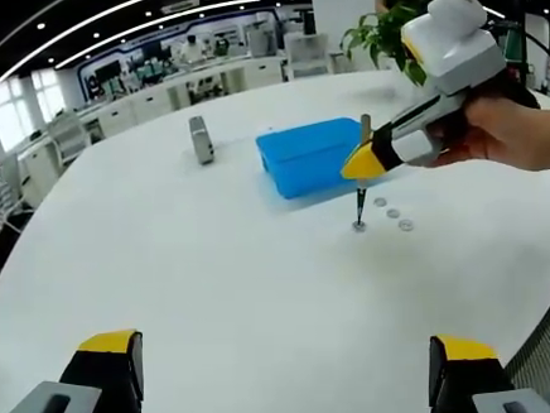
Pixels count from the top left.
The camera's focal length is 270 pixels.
From the lens, pixel (397,56) is about 56.8 centimetres away.
Between pixel (121,282) and pixel (476,270), the one that lies farther from the camera is pixel (121,282).
Pixel (464,183) sits deeper in the scene than pixel (367,253), by 5.9 centimetres.
Of pixel (247,262) and pixel (341,76), the one with the larger depth is pixel (341,76).
